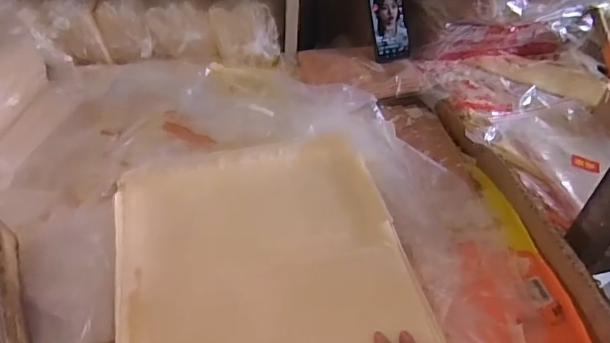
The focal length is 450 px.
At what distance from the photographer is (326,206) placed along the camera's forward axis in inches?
24.35

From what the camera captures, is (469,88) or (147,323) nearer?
(147,323)

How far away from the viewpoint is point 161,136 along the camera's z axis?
742mm

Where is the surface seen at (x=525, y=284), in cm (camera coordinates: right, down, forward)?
(29.6, 15.2, 58.7)

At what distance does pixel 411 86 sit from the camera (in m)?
0.837

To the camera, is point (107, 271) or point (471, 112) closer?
point (107, 271)

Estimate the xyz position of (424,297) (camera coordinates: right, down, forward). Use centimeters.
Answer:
(13.9, 14.6, 51.4)

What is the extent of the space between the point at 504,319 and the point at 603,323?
0.107m

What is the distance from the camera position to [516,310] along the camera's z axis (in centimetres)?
53.7

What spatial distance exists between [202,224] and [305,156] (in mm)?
180

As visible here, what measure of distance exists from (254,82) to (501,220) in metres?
0.493

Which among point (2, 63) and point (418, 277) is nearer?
point (418, 277)

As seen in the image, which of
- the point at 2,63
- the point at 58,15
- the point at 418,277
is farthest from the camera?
the point at 58,15

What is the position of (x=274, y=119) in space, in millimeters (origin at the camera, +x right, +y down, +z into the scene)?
(-47, -81, 707)

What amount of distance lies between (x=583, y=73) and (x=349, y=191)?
64.7 cm

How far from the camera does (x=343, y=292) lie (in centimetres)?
52.9

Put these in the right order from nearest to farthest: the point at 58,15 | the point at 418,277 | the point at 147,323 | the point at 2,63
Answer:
1. the point at 147,323
2. the point at 418,277
3. the point at 2,63
4. the point at 58,15

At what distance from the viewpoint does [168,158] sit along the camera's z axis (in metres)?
0.659

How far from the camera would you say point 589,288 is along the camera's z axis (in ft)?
1.537

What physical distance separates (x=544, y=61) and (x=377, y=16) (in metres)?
0.401

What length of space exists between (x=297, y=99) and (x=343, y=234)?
0.964 feet

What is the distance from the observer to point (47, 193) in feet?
2.128

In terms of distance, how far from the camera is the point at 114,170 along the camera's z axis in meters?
0.690
